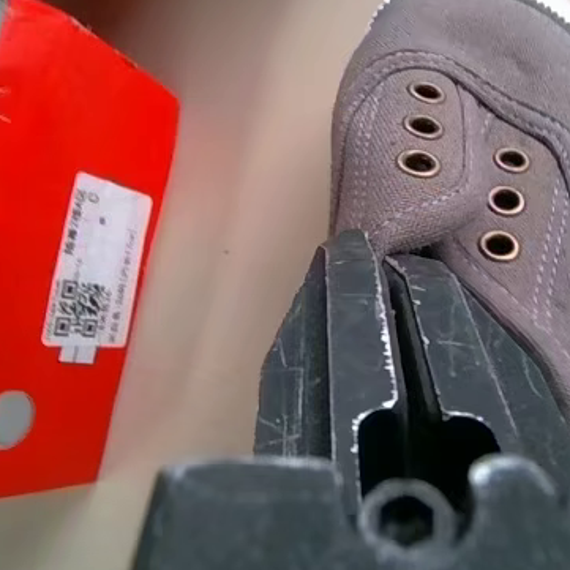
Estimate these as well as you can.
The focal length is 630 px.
The estimated length of the white label at column 95, row 277 is 5 cm.
The white label at column 95, row 277 sits 19 cm from the camera.
